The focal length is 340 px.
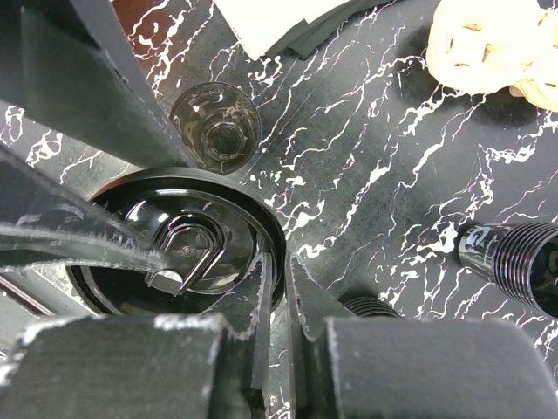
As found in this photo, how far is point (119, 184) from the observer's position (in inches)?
4.66

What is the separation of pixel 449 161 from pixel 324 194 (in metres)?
0.165

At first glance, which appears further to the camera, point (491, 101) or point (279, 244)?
point (491, 101)

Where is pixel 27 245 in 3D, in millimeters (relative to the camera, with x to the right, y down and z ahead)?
(-70, 9, 93)

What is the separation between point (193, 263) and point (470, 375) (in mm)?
143

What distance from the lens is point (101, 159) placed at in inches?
16.14

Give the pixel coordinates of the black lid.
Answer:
(132, 219)

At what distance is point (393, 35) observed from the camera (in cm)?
41.6

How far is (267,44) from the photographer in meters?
0.389

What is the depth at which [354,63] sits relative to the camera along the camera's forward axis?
1.364 feet

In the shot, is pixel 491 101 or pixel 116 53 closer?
pixel 116 53

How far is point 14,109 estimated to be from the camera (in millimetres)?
400

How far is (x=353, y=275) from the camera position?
43.6 cm

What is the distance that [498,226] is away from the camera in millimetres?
375

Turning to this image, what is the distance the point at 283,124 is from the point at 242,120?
5.0cm

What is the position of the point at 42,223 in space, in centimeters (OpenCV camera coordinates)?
(-5.5, 0.2, 7.7)

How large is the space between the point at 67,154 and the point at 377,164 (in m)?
0.379

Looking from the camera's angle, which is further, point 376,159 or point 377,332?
point 376,159
